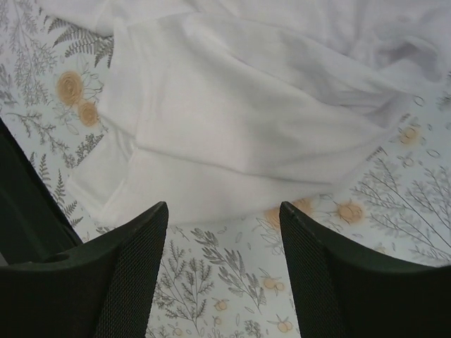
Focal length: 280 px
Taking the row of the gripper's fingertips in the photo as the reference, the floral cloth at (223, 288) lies below it.
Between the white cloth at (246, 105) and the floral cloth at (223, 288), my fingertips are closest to the white cloth.
